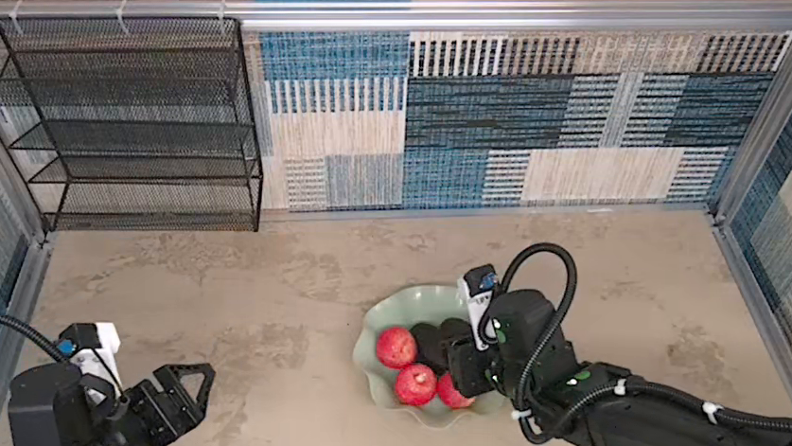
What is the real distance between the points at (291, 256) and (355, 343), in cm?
25.6
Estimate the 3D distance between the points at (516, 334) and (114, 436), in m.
0.397
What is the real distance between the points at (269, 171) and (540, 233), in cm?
46.7
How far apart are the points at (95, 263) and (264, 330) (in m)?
0.322
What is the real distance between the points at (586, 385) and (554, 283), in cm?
47.9
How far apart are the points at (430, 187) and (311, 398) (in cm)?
43.9
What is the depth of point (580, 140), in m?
1.174
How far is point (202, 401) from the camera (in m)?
0.714
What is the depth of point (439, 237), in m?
1.201
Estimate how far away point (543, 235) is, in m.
1.207
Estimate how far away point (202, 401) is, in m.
0.712
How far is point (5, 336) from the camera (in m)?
1.142
